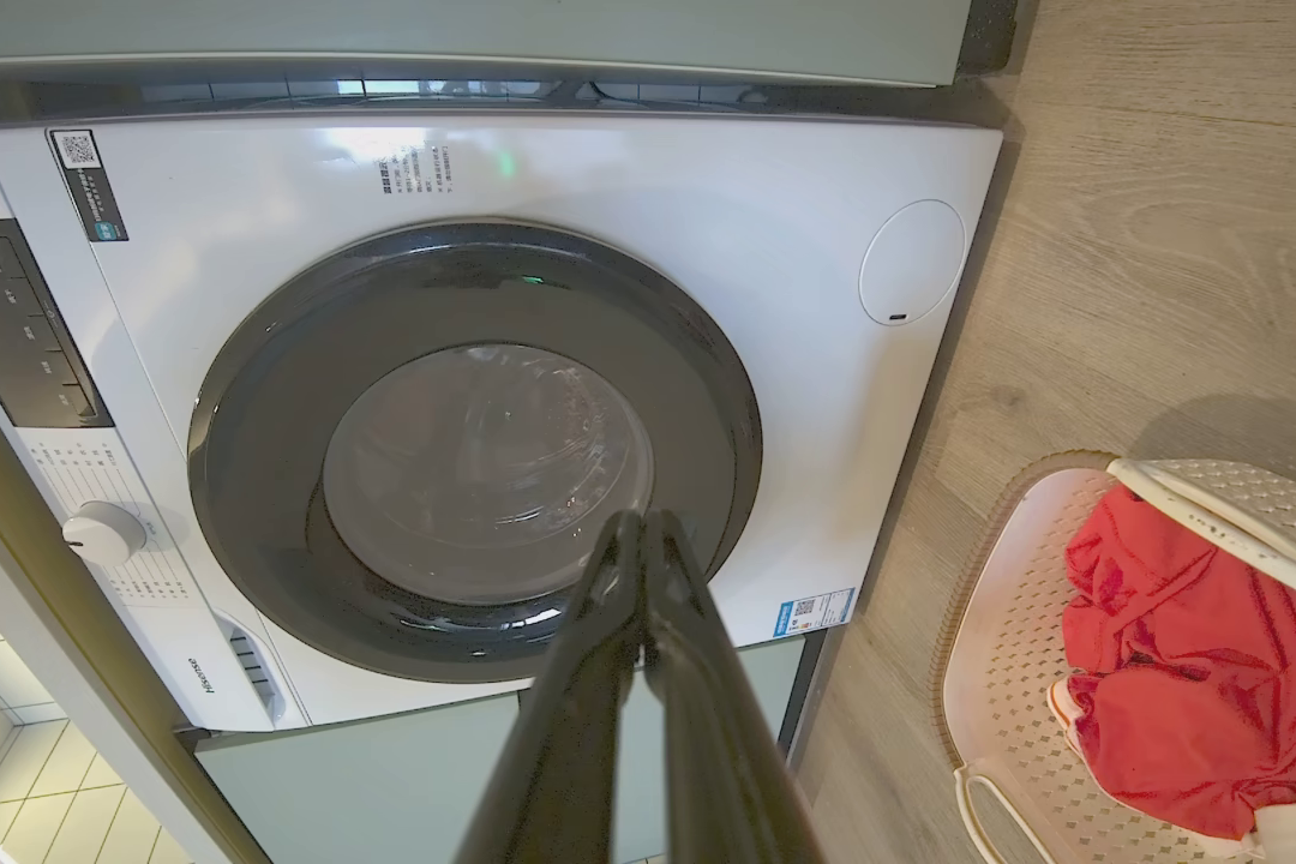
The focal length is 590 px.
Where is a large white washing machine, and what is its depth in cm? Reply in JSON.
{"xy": [359, 343], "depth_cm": 43.4}
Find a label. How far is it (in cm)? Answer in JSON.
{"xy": [813, 613], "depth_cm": 77.3}
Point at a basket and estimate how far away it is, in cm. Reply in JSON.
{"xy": [1277, 523], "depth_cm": 27.4}
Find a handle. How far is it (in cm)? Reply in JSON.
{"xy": [967, 775], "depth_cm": 44.3}
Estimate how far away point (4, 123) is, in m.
0.353
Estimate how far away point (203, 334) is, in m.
0.430
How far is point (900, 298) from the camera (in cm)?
55.9
